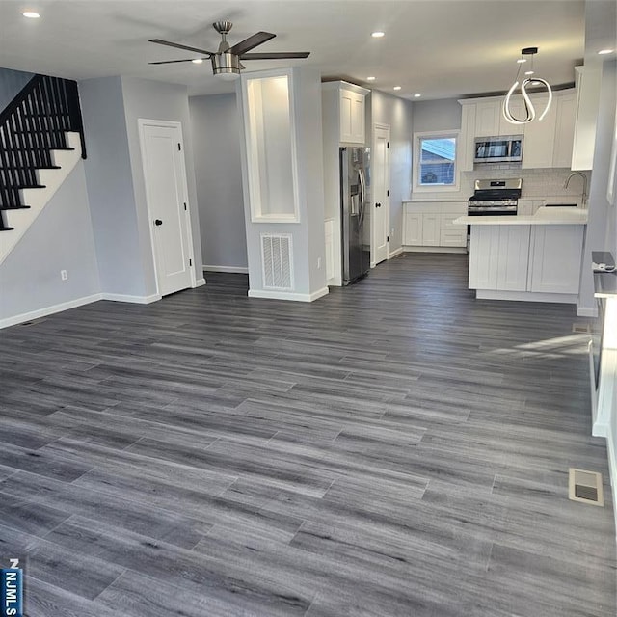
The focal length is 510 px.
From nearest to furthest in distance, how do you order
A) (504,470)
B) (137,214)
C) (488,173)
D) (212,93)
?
(504,470) → (137,214) → (212,93) → (488,173)

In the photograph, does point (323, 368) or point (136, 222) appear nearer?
point (323, 368)

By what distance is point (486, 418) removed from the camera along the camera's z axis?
3162 millimetres

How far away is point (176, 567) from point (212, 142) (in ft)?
23.0

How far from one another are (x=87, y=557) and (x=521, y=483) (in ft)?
6.58

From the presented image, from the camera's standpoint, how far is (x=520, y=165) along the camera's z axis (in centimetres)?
874

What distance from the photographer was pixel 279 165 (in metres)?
6.49

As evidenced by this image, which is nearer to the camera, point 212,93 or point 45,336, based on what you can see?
point 45,336

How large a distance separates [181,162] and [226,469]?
5106 mm

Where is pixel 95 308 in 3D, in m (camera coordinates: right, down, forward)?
(-2.62, -0.01, 6.31)

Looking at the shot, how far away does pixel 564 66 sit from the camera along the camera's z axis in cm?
638

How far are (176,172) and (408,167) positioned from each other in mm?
4614

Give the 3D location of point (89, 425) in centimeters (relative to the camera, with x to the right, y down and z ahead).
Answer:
(-141, 75, 328)

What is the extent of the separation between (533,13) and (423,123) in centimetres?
560

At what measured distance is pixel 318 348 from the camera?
15.0 feet

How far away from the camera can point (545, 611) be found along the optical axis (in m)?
1.78

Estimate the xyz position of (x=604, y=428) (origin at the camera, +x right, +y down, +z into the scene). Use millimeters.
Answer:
(1661, 673, 2869)

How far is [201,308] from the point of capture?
242 inches

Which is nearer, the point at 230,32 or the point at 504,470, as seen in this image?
the point at 504,470

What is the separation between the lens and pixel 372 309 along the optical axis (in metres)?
5.75

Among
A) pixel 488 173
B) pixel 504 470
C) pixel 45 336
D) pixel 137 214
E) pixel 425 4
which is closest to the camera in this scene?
pixel 504 470

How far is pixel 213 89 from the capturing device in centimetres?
716

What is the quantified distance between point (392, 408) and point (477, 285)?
3.13m
